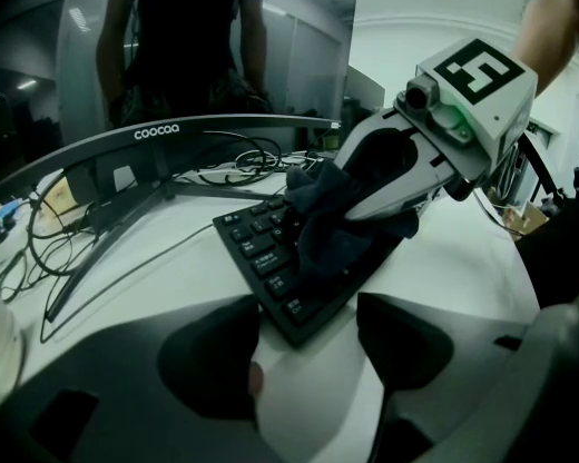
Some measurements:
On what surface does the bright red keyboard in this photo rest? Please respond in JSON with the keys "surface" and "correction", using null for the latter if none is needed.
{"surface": "a white tabletop", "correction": "The keyboard is black, not bright red."}
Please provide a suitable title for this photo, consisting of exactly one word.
Robotics
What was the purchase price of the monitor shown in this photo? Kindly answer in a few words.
Cannot be determined from the photo.
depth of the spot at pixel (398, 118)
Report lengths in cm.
11.4
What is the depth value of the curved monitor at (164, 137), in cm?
13.4
